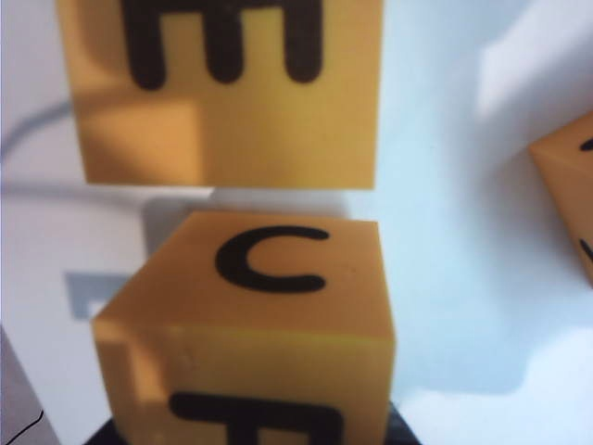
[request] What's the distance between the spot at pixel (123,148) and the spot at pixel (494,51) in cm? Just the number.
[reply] 9.4
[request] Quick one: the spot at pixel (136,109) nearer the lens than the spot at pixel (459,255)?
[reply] yes
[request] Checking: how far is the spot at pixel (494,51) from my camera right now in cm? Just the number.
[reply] 11.0
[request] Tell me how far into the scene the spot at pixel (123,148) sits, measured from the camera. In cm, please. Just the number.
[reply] 7.4
